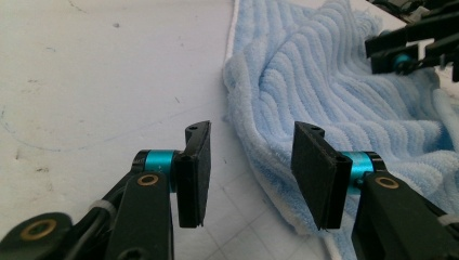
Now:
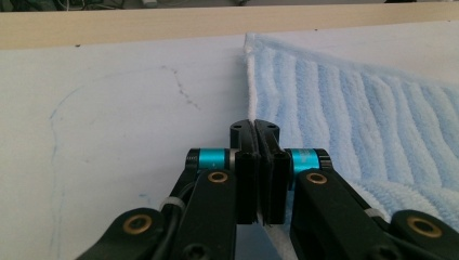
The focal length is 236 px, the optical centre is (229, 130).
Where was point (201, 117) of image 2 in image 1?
[90, 18]
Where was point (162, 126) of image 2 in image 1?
[60, 20]
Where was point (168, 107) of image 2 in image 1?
[62, 12]
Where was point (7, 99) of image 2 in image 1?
out of view
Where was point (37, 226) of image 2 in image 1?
out of view
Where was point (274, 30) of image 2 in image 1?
out of view
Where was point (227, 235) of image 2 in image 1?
on the gripper
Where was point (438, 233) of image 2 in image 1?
on the gripper
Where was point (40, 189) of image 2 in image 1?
out of view
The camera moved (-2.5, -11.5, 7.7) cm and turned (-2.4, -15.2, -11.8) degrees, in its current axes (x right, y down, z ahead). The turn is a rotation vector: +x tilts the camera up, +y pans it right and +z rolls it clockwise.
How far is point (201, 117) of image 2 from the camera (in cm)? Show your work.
Match in image 1: (90, 18)
Lens distortion: small
With the camera's turn undone = (90, 18) rotated by (2.4, 15.2, 11.8) degrees = (186, -1)
Shift in y = -1 - 117 = -118 px
Pixels from centre = -1 - 130 = -131 px
Depth = (focal length * move down - pixels from centre * move ahead) / shift = (236 * (-11.5) - (-131) * 7.7) / (-118) = (-2714 - (-1008.7)) / (-118) = -1705.3 / (-118) = 14.5 cm
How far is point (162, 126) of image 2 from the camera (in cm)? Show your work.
Match in image 1: (60, 20)
Lens distortion: small
With the camera's turn undone = (60, 20) rotated by (2.4, 15.2, 11.8) degrees = (161, -1)
Shift in y = -1 - 126 = -127 px
Pixels from centre = -1 - 130 = -131 px
Depth = (focal length * move down - pixels from centre * move ahead) / shift = (236 * (-11.5) - (-131) * 7.7) / (-127) = (-2714 - (-1008.7)) / (-127) = -1705.3 / (-127) = 13.4 cm
